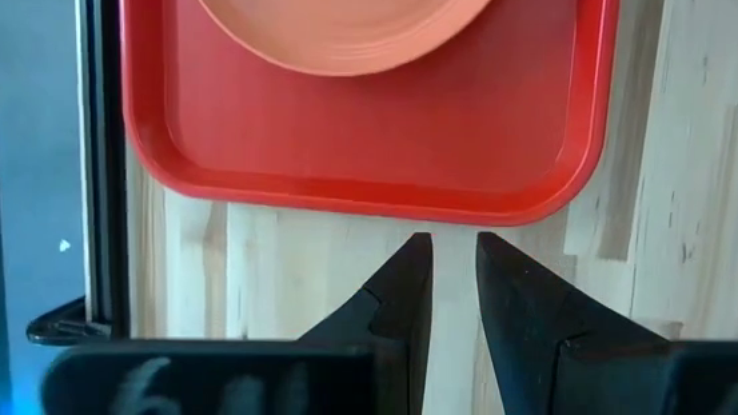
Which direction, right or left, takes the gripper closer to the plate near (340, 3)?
left
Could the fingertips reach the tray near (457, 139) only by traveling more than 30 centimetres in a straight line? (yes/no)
no
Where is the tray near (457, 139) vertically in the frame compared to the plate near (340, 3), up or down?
down
